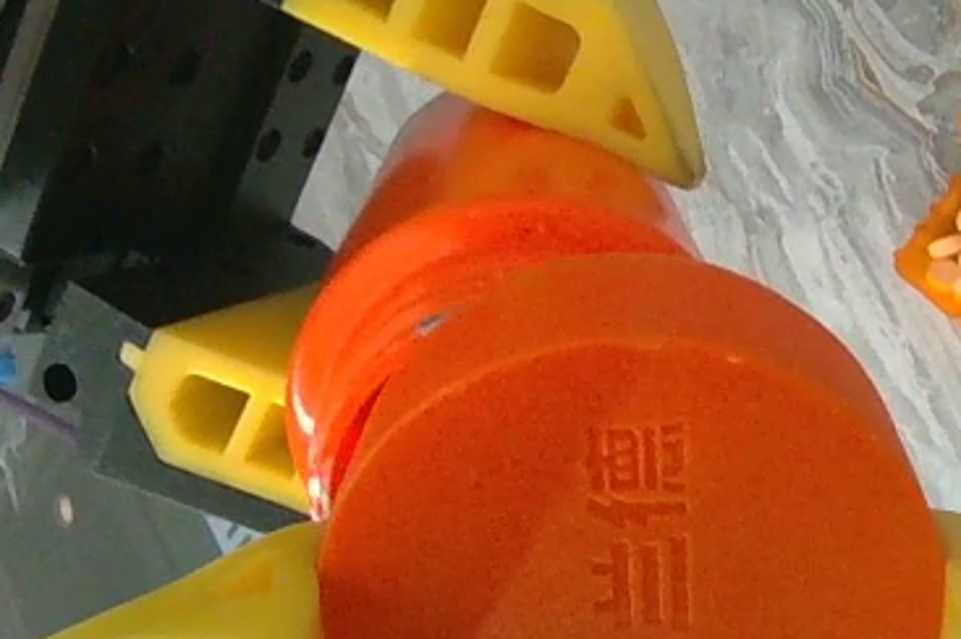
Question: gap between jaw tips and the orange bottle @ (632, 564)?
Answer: Around 0.015 metres

